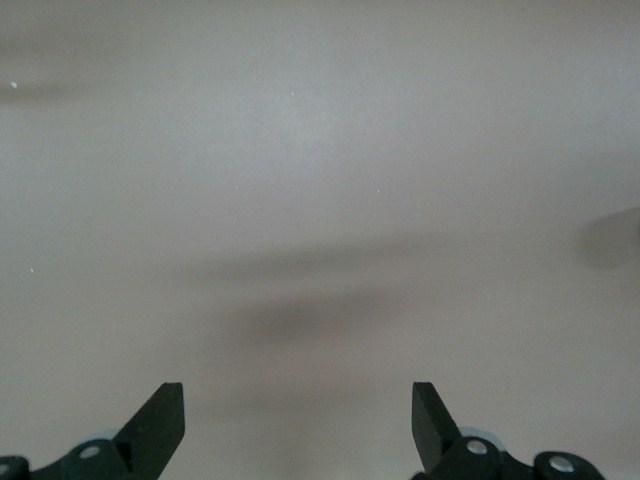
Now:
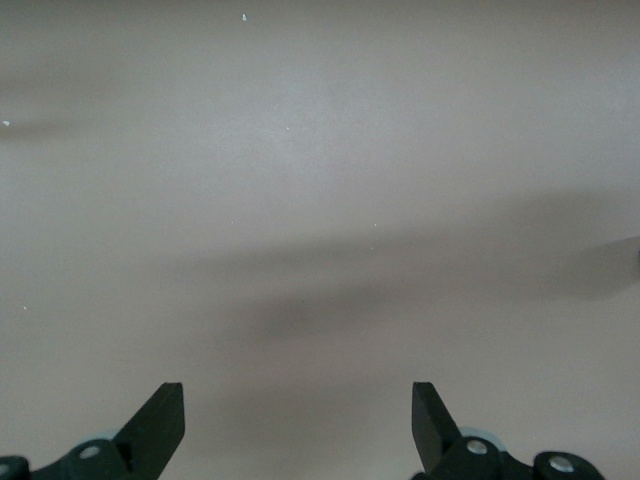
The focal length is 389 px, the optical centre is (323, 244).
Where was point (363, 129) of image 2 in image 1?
[367, 92]
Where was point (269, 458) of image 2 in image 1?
[270, 422]
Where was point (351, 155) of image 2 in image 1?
[355, 118]
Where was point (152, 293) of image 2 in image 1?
[156, 255]
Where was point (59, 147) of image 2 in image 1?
[64, 106]
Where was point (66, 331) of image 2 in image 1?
[71, 292]
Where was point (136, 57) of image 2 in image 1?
[141, 15]
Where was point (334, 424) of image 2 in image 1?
[335, 389]
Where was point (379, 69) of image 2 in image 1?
[384, 31]
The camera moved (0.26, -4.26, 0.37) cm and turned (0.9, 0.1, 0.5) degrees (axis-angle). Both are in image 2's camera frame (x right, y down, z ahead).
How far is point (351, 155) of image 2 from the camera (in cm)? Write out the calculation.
Same point in image 1: (355, 118)
Lens distortion: small
Corrected for the turn = (355, 118) rotated by (-0.9, -0.1, -0.5) degrees = (353, 124)
Parallax in y = 124 − 155 = -31 px
Pixels from centre = 124 − 244 = -120 px
Depth = (focal length × move down − pixels from centre × move ahead) / parallax = (389 × (-4.26) − (-120) × 0.37) / (-31) = (-1657.14 − (-44.4)) / (-31) = -1612.74 / (-31) = 52.0 cm
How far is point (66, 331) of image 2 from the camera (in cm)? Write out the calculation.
Same point in image 1: (71, 292)
Lens distortion: small
Corrected for the turn = (71, 292) rotated by (-0.9, -0.1, -0.5) degrees = (70, 300)
Parallax in y = 300 − 331 = -31 px
Pixels from centre = 300 − 244 = 56 px
Depth = (focal length × move down − pixels from centre × move ahead) / parallax = (389 × (-4.26) − 56 × 0.37) / (-31) = (-1657.14 − 20.72) / (-31) = -1677.86 / (-31) = 54.1 cm
